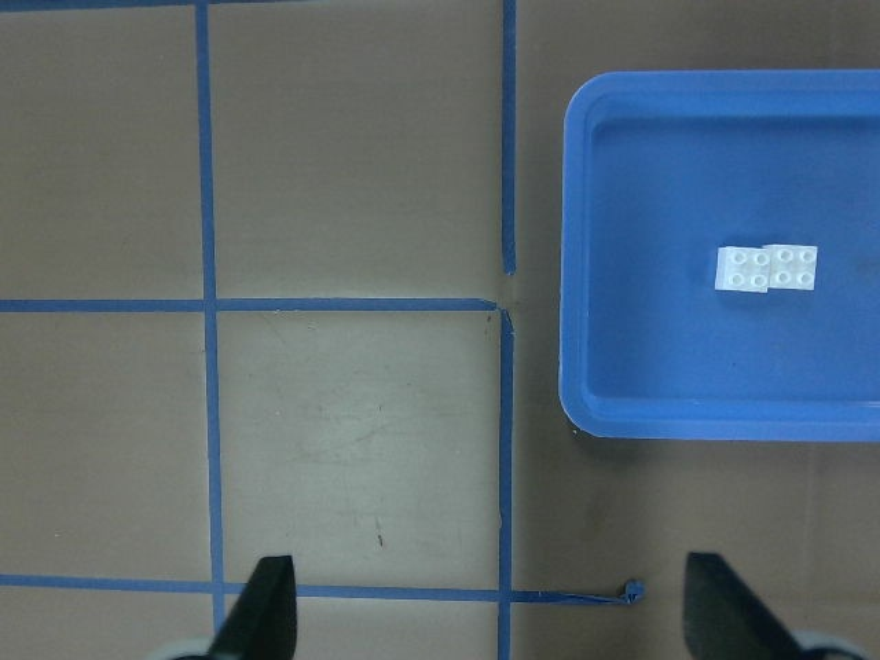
Q1. Tell me how far into the scene the white block @ (744, 267) sits, measured from the camera. [m] Number only.
A1. 0.471

Q2. If you want to line up with the white block @ (744, 267), is it a left or a right move?
A2. right

Q3. Distance and direction, both horizontal and vertical, from the gripper's aim to the blue tray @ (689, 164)? [m]
A3. right by 0.173, then up by 0.148

